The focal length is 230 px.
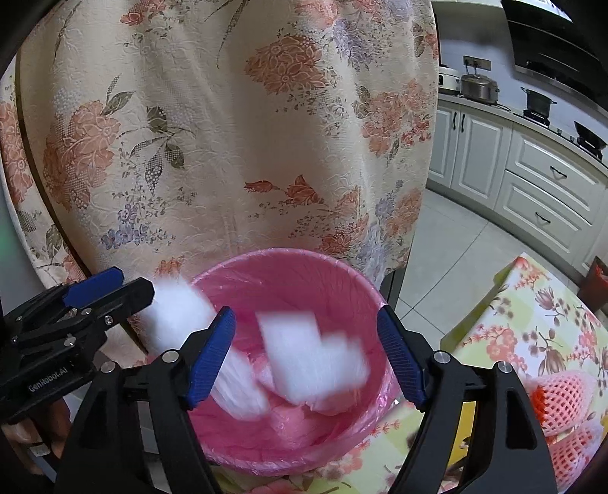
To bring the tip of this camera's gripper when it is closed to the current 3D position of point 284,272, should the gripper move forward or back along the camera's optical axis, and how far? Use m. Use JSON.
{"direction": "forward", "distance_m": 0.162}

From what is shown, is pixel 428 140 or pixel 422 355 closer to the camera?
pixel 422 355

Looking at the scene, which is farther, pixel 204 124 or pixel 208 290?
pixel 208 290

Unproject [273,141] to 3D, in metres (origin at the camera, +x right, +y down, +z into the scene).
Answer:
(-0.036, -0.122, 0.240)

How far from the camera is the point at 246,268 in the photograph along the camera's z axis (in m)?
0.28

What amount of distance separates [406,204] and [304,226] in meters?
0.27

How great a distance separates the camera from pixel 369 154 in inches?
13.11

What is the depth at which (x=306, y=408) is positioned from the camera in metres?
0.30

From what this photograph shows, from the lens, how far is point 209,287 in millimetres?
266

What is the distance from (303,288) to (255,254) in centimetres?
7.6

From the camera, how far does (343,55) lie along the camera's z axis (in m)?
0.21

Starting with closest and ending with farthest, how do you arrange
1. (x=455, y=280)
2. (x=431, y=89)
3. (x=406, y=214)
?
(x=431, y=89), (x=406, y=214), (x=455, y=280)

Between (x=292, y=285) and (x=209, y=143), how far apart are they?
20.1 cm

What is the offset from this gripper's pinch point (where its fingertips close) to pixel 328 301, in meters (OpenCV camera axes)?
(0.029, 0.029, 0.169)

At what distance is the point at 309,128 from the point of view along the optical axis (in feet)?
0.75

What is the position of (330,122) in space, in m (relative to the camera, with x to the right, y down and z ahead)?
(0.027, -0.140, 0.229)

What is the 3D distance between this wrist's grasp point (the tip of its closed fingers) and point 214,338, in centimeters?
5.5

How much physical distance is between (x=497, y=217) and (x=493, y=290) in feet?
4.21

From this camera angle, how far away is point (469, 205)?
4.533ft

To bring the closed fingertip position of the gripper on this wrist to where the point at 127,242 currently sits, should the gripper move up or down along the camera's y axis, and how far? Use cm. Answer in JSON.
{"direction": "up", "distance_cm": 4.5}

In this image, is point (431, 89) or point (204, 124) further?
point (431, 89)

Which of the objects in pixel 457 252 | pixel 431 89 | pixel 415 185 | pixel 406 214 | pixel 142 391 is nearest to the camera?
pixel 142 391

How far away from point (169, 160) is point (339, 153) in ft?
0.63

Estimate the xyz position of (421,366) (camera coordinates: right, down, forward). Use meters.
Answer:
(0.041, 0.041, 0.069)

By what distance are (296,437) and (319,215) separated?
0.33 meters

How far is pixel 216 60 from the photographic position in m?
0.17

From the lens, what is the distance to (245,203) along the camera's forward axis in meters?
0.28
